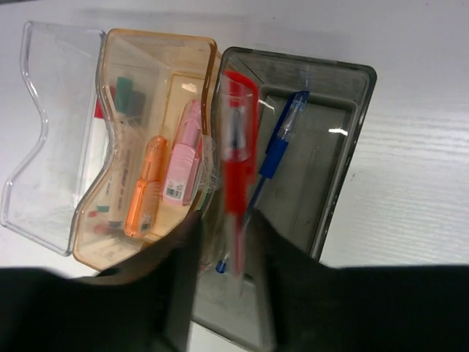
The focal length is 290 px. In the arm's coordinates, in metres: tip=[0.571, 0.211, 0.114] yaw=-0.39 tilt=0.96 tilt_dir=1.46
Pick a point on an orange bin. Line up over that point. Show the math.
Orange bin: pixel (146, 33)
Spot straight below the gripper: (265, 206)
Gap right in the picture ≈ -0.052 m
Gap up in the picture ≈ 0.109 m
Picture right, in the arm's axes = (cos(yaw), sin(yaw)) = (cos(-0.39), sin(-0.39)) = (0.925, -0.380)
Picture up, in the arm's axes = (-sin(yaw), cos(yaw)) = (0.380, 0.925)
Move = gap right × picture right + gap up × picture up = -0.052 × (0.925, -0.380) + 0.109 × (0.380, 0.925) = (-0.007, 0.121) m
New position = tip + move = (0.571, 0.211) + (-0.007, 0.121) = (0.564, 0.332) m
Length of the move = √((-0.007)² + 0.121²) = 0.121 m
Already lined up (within 0.02 m)? 0.121 ≥ 0.02, so no
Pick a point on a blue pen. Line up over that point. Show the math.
Blue pen: pixel (282, 139)
Spot straight below the gripper: (265, 206)
Gap right in the picture ≈ 0.017 m
Gap up in the picture ≈ 0.047 m
Picture right, in the arm's axes = (cos(yaw), sin(yaw)) = (cos(-0.39), sin(-0.39)) = (0.925, -0.380)
Picture up, in the arm's axes = (-sin(yaw), cos(yaw)) = (0.380, 0.925)
Move = gap right × picture right + gap up × picture up = 0.017 × (0.925, -0.380) + 0.047 × (0.380, 0.925) = (0.034, 0.037) m
New position = tip + move = (0.571, 0.211) + (0.034, 0.037) = (0.605, 0.248) m
Length of the move = √(0.034² + 0.037²) = 0.050 m
Already lined up (within 0.02 m)? 0.050 ≥ 0.02, so no
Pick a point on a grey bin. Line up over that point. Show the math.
Grey bin: pixel (311, 168)
Spot straight below the gripper: (265, 206)
Gap right in the picture ≈ 0.036 m
Gap up in the picture ≈ 0.027 m
Picture right, in the arm's axes = (cos(yaw), sin(yaw)) = (cos(-0.39), sin(-0.39)) = (0.925, -0.380)
Picture up, in the arm's axes = (-sin(yaw), cos(yaw)) = (0.380, 0.925)
Move = gap right × picture right + gap up × picture up = 0.036 × (0.925, -0.380) + 0.027 × (0.380, 0.925) = (0.044, 0.011) m
New position = tip + move = (0.571, 0.211) + (0.044, 0.011) = (0.615, 0.222) m
Length of the move = √(0.044² + 0.011²) = 0.045 m
Already lined up (within 0.02 m)? 0.045 ≥ 0.02, so no
